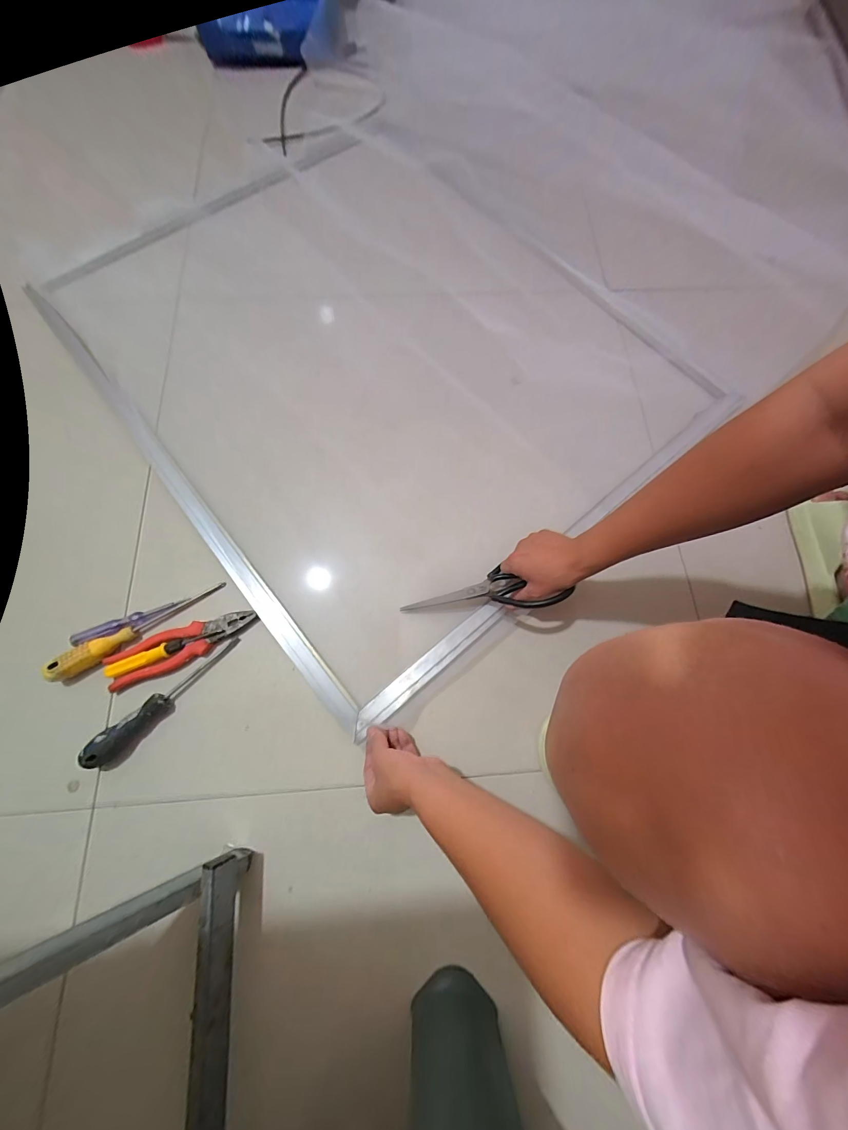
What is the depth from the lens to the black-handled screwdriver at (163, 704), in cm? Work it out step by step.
Opposite edges: (78, 763), (237, 641)
True size across the line of sight ≈ 25.2 cm
Apparent size = sqrt((237 - 78)^2 + (763 - 641)^2) = 200 px
Focal length ≈ 360 px
Distance from the camera = focal length * true size / apparent size = 360 * 25.2 / 200 = 45.4 cm
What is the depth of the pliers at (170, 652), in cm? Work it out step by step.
Opposite edges: (103, 673), (257, 617)
True size across the line of sight ≈ 21.8 cm
Apparent size = sqrt((257 - 103)^2 + (673 - 617)^2) = 164 px
Distance from the camera = focal length * true size / apparent size = 360 * 21.8 / 164 = 47.9 cm
